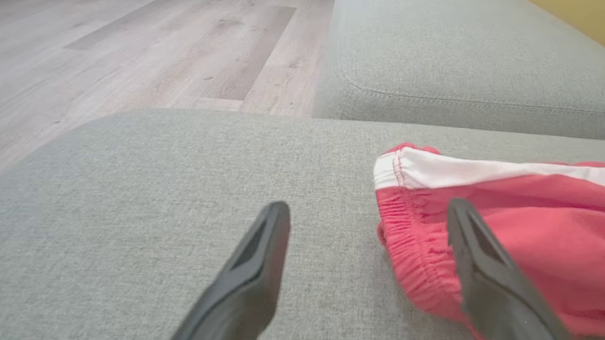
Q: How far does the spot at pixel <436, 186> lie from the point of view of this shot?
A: 0.188 m.
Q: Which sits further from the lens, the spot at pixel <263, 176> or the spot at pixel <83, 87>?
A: The spot at pixel <83, 87>.
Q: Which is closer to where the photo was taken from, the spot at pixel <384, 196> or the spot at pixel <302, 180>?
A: The spot at pixel <384, 196>.
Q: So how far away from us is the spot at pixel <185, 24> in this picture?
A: 1.879 m.
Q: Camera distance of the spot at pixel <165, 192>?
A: 0.276 m.
